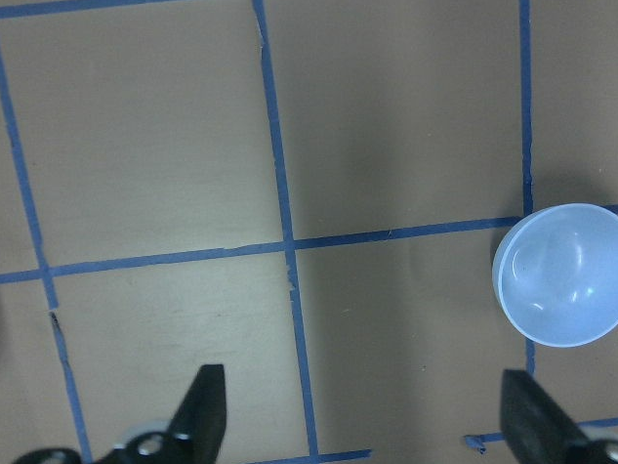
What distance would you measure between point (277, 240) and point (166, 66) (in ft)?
0.634

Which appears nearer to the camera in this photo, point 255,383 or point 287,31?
point 287,31

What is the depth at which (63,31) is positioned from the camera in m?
0.412

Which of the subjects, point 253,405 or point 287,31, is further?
point 253,405

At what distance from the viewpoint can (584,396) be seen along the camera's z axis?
0.492 metres

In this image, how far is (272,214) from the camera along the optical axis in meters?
0.448

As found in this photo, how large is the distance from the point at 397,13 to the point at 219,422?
1.300 feet

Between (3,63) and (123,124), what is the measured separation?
11.9cm

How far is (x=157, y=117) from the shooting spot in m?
0.429

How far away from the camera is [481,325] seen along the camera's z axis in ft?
1.557

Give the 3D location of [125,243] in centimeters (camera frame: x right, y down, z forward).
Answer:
(-18.1, 1.2, 44.9)

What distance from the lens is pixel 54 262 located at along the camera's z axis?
1.475ft

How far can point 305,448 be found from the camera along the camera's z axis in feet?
1.621

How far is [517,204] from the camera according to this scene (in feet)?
1.484

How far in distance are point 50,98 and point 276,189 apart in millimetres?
226

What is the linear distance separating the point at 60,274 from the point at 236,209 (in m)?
0.188

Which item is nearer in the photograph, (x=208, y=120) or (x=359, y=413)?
(x=208, y=120)

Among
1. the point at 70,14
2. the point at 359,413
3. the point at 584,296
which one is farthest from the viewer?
the point at 359,413

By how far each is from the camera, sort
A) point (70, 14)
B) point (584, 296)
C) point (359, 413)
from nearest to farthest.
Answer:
point (70, 14) → point (584, 296) → point (359, 413)

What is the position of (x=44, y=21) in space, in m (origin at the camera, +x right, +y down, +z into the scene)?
(-0.240, -0.191, 0.410)

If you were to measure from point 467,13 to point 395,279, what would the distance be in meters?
0.262

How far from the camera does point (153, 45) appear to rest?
417 mm

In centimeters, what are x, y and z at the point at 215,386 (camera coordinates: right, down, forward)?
(-2.8, 4.6, 13.5)
